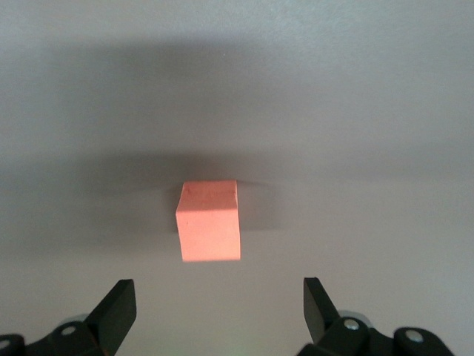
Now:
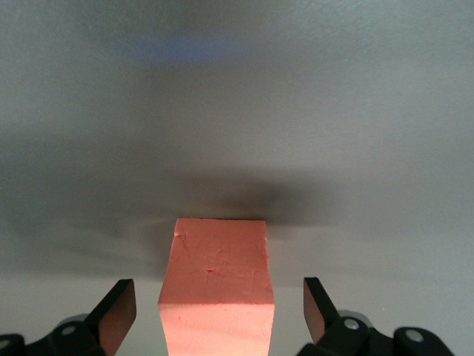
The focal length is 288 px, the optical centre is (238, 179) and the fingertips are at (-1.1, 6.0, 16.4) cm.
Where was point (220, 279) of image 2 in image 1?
[208, 203]
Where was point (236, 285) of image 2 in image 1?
[218, 203]
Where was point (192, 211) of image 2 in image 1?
[192, 177]
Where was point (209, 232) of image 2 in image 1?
[202, 186]
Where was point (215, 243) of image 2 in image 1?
[206, 190]
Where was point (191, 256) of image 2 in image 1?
[192, 196]
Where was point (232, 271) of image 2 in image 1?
[215, 199]
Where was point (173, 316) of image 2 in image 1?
[184, 221]
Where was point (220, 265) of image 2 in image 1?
[208, 198]
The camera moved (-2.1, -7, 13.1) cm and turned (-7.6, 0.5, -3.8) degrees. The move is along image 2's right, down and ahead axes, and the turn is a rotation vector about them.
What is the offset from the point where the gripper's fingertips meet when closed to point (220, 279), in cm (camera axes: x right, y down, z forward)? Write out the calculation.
In image 1: (208, 203)
Lens distortion: small
Without the rotation = (208, 203) rotated by (7.6, -0.5, 3.8) degrees = (205, 163)
Parallax in y = 163 − 279 = -116 px
Pixels from centre = 163 − 179 = -16 px
Depth = (focal length × move down − pixels from centre × move ahead) ÷ parallax = (288 × (-7) − (-16) × 13.1) ÷ (-116) = (-2016 − (-209.6)) ÷ (-116) = -1806.4 ÷ (-116) = 15.6 cm
Right of the camera = (x − centre x) × depth ÷ focal length = (220 − 238) × 15.6 ÷ 288 = -1.0 cm
Down from the camera = (y − centre y) × depth ÷ focal length = (279 − 179) × 15.6 ÷ 288 = 5.4 cm
From the fingertips = (right, down, depth) − fingertips = (-1.0, 5.4, 15.6) − (-1.1, 6.0, 16.4) = (0.1, -0.6, -0.8) cm
Between the fingers? yes
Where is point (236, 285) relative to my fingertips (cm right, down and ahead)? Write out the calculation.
In image 1: (218, 203)
Lens distortion: small
Without the rotation = (218, 203) rotated by (7.6, -0.5, 3.8) degrees = (215, 163)
Parallax in y = 163 − 285 = -122 px
Pixels from centre = 163 − 179 = -16 px
Depth = (focal length × move down − pixels from centre × move ahead) ÷ parallax = (288 × (-7) − (-16) × 13.1) ÷ (-122) = (-2016 − (-209.6)) ÷ (-122) = -1806.4 ÷ (-122) = 14.8 cm
Right of the camera = (x − centre x) × depth ÷ focal length = (236 − 238) × 14.8 ÷ 288 = -0.1 cm
Down from the camera = (y − centre y) × depth ÷ focal length = (285 − 179) × 14.8 ÷ 288 = 5.4 cm
From the fingertips = (right, down, depth) − fingertips = (-0.1, 5.4, 14.8) − (-1.1, 6.0, 16.4) = (1.0, -0.6, -1.6) cm
Between the fingers? yes
